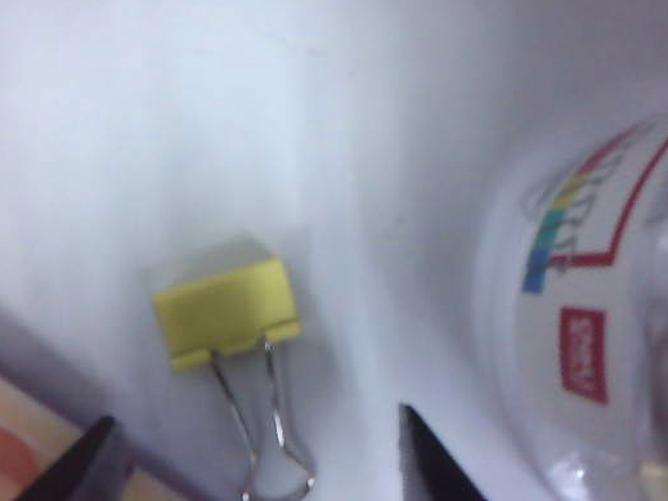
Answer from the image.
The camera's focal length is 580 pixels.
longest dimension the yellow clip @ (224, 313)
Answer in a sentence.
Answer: The true length of the yellow clip @ (224, 313), not its pixel size, is 0.025 meters.
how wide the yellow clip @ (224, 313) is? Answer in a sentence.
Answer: From the image, the width of the yellow clip @ (224, 313) is estimated at 0.016 meters.
